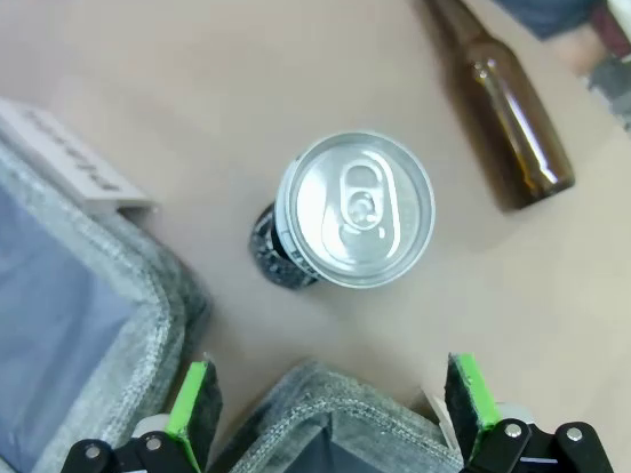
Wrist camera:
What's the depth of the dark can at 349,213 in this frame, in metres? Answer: Approx. 0.137 metres
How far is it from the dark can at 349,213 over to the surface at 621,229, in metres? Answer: Approx. 0.307 metres
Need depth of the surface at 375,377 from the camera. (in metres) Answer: Approx. 0.252 metres
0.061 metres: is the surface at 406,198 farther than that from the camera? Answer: Yes
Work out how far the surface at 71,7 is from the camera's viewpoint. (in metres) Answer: Approx. 0.267 metres
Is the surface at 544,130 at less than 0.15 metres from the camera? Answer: No
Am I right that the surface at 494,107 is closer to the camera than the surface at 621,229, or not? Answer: Yes
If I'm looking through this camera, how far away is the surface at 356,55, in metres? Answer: Approx. 0.290 metres
